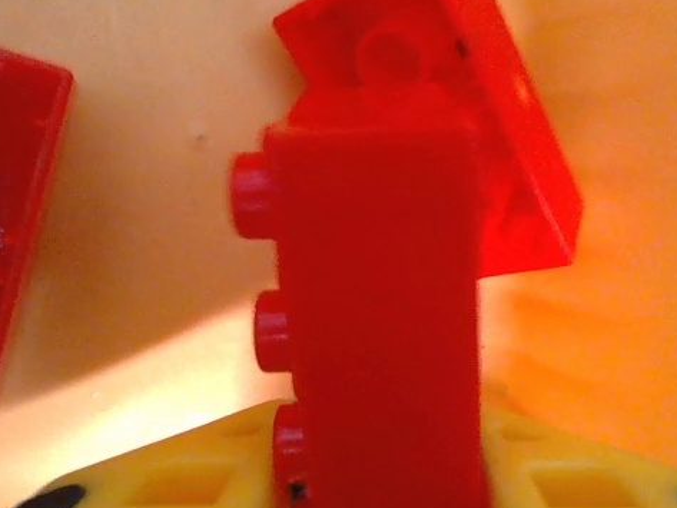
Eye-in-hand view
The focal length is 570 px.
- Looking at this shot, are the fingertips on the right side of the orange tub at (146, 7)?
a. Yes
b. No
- a. Yes
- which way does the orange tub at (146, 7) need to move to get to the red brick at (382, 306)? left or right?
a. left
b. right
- b. right
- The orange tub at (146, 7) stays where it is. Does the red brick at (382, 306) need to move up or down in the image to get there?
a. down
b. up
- b. up
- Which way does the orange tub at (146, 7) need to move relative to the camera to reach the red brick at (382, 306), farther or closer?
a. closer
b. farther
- a. closer
